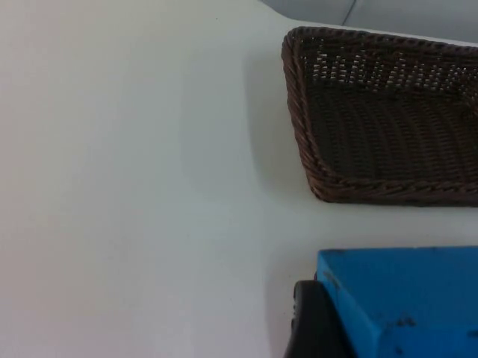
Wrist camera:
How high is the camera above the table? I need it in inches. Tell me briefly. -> It's 14.6 inches up.
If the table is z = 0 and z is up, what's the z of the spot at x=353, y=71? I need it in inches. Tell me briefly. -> It's 1.4 inches up.
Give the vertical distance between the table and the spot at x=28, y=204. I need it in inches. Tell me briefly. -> It's 0.0 inches up.
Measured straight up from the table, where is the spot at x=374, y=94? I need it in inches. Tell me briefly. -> It's 0.6 inches up.
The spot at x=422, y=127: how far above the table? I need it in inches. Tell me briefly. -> It's 0.6 inches up.
